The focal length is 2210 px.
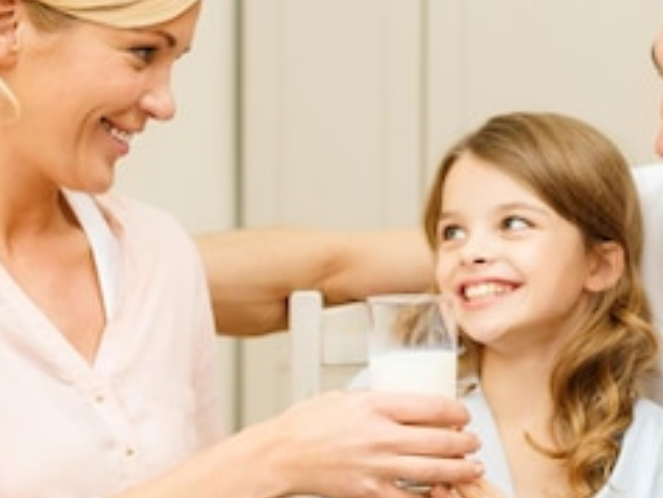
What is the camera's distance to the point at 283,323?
245 cm

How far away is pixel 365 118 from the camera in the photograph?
3906 millimetres

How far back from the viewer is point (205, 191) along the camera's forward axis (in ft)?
12.9

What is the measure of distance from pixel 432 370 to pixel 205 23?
2.32 meters

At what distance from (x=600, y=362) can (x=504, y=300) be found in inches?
4.3

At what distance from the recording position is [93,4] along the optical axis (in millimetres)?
1976

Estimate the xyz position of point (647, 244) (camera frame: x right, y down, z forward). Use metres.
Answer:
(0.32, 0.00, 2.23)

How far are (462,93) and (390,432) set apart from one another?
2.21 metres

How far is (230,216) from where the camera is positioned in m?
3.99

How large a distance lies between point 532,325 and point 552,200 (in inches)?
4.8

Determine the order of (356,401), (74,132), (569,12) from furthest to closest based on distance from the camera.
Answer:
(569,12), (74,132), (356,401)

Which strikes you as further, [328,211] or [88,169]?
[328,211]

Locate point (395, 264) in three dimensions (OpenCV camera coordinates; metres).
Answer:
(0.07, 0.02, 2.39)

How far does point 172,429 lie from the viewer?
2.03 m

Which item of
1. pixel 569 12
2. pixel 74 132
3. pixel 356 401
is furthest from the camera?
pixel 569 12

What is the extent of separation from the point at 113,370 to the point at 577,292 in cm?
46

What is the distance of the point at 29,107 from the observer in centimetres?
200

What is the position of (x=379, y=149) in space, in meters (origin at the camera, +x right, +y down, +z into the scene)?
(0.08, -0.18, 3.90)

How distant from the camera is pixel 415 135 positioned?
387 centimetres

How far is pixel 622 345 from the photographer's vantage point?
2.11m

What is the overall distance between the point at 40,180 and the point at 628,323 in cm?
57

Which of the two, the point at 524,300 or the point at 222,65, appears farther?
the point at 222,65

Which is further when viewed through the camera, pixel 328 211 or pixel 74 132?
pixel 328 211
